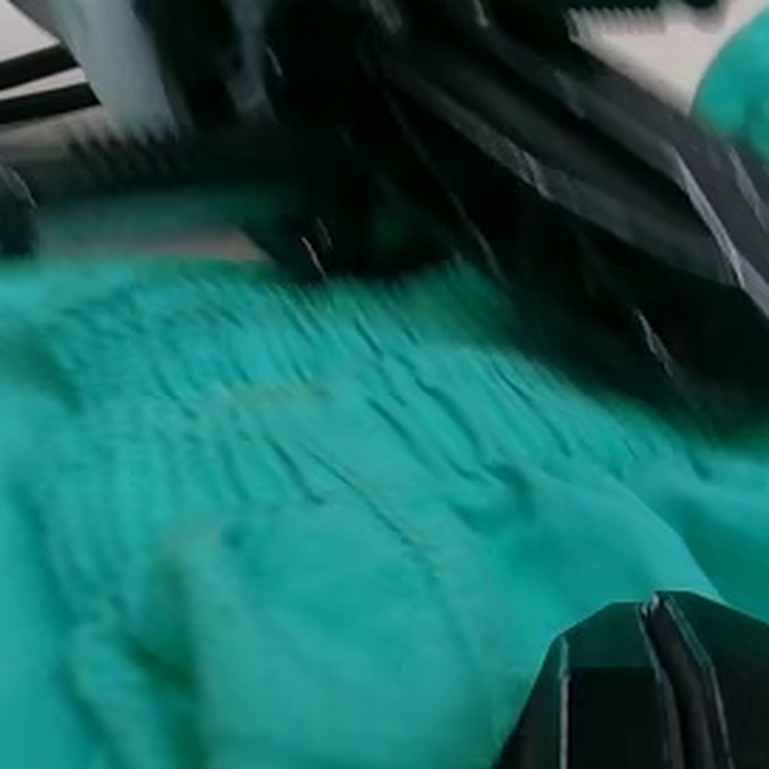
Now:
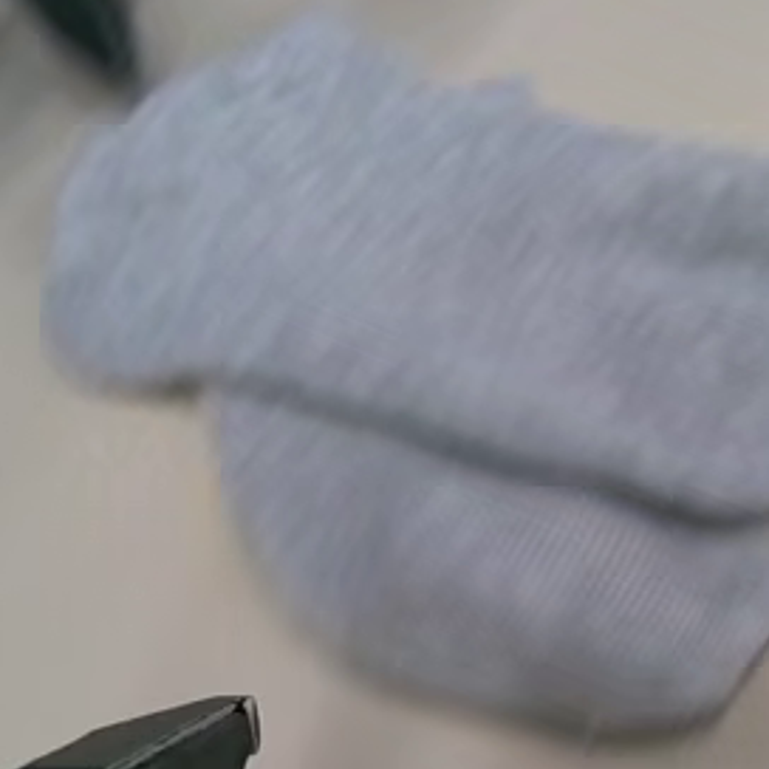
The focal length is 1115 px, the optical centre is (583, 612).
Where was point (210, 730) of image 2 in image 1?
on the gripper
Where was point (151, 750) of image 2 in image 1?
on the gripper
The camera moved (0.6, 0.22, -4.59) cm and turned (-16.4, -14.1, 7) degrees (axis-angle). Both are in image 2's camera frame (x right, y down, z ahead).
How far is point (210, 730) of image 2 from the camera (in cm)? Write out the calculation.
Same point in image 1: it moves with the camera, so can't triangulate
Depth ≈ 9.2 cm
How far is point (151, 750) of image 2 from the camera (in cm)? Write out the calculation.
Same point in image 1: it moves with the camera, so can't triangulate
Depth ≈ 7.9 cm
